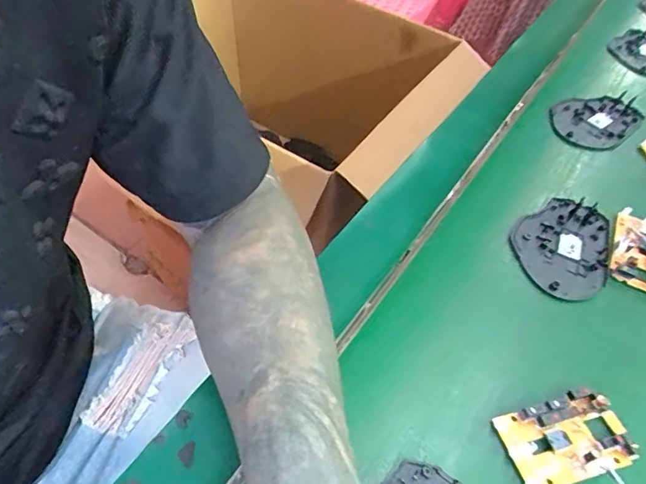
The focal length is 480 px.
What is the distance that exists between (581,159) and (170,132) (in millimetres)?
417

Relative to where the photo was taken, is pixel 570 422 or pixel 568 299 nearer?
pixel 570 422

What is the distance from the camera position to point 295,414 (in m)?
0.228

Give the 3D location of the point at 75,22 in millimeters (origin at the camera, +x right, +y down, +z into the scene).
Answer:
(-105, -93, 196)

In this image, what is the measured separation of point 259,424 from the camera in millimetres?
228

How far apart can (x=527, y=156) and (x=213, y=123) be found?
37.7 centimetres

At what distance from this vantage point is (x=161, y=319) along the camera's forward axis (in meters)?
0.499

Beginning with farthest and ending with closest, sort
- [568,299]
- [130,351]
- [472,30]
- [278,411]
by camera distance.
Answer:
[472,30]
[130,351]
[568,299]
[278,411]

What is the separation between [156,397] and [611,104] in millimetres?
587

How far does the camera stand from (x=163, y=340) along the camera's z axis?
1.550 feet

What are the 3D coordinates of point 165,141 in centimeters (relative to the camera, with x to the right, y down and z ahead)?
(-8.5, -5.4, 25.4)

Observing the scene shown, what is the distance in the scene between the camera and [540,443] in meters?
0.303

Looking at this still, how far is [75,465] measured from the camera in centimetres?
39.4

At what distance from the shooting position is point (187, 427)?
0.279 metres

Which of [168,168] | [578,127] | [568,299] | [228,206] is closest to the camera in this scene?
[168,168]

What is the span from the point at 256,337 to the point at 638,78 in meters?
0.651

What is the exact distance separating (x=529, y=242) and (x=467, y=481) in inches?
8.22

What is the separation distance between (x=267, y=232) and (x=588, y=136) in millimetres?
402

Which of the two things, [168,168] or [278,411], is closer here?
[278,411]

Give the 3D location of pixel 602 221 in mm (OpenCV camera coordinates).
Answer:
(240, -17, 437)

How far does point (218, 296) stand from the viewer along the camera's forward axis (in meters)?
0.266

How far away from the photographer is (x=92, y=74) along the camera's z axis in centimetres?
21.4

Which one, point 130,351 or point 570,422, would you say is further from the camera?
point 130,351
